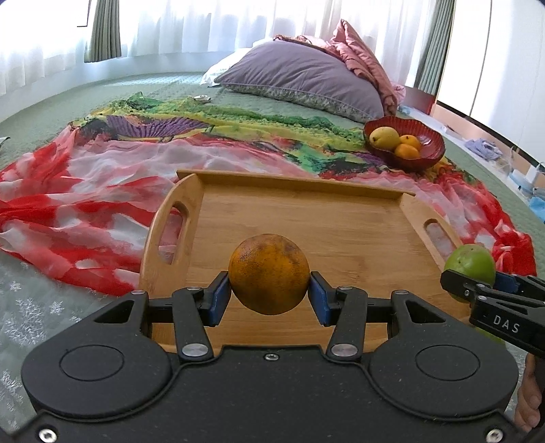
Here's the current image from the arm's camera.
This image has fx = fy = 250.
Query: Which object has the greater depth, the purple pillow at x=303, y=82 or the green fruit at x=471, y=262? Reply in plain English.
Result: In this photo, of the purple pillow at x=303, y=82 and the green fruit at x=471, y=262, the more distant one is the purple pillow.
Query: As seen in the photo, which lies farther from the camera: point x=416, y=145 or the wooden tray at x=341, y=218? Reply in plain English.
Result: Comparing point x=416, y=145 with the wooden tray at x=341, y=218, the object at greater depth is point x=416, y=145.
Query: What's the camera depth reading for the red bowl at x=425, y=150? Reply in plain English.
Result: The depth of the red bowl at x=425, y=150 is 54.1 centimeters.
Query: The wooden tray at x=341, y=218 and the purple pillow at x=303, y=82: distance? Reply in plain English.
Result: The direct distance between the wooden tray at x=341, y=218 and the purple pillow at x=303, y=82 works out to 70.9 centimeters.
